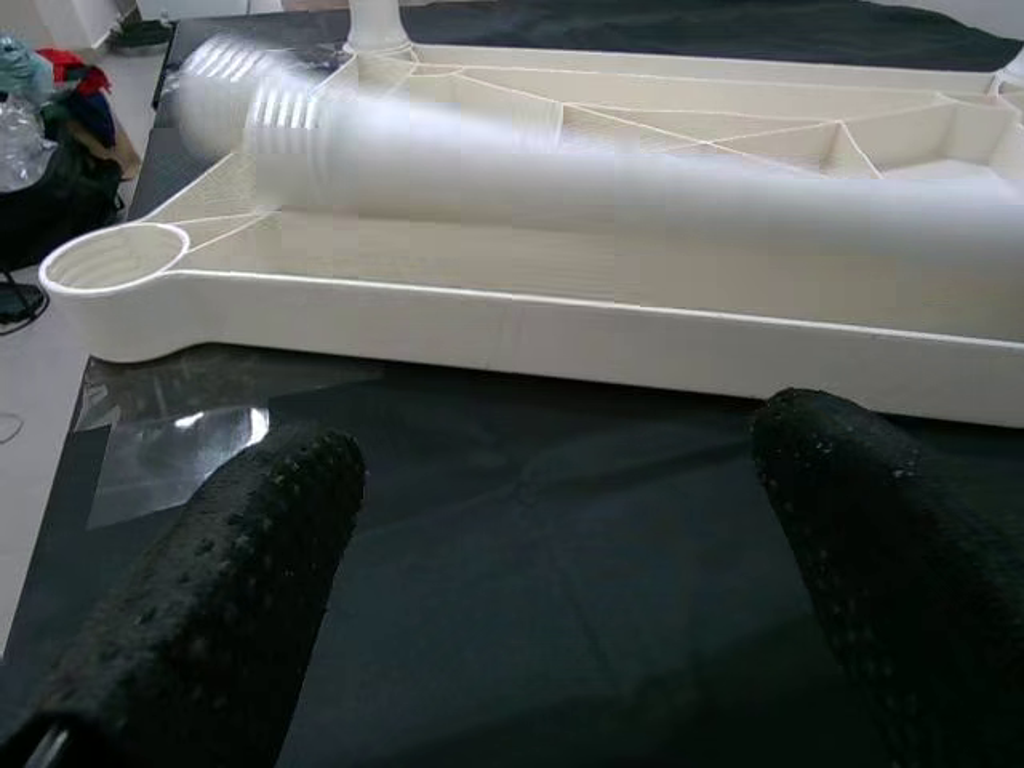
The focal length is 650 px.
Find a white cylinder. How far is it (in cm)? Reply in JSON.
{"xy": [375, 32], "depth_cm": 46.0}
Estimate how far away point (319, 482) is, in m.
0.083
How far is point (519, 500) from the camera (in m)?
0.199
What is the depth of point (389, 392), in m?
0.235
